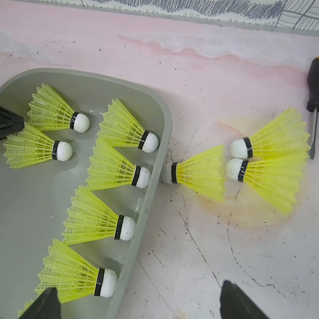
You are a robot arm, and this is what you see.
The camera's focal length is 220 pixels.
Give the horizontal offset in the image from the fingertips to the screwdriver at 318,80. Tell me briefly.
Answer:
Maybe 0.249 metres right.
how far forward along the gripper's axis is the screwdriver at 318,80 relative to the finger tips
Tell me briefly.
Answer:
I'd say 0.269 metres.
In the robot's wrist image, does the tool tip move up or down to aim at the screwdriver at 318,80? Tell me briefly.
Answer:
Up, in its own frame.
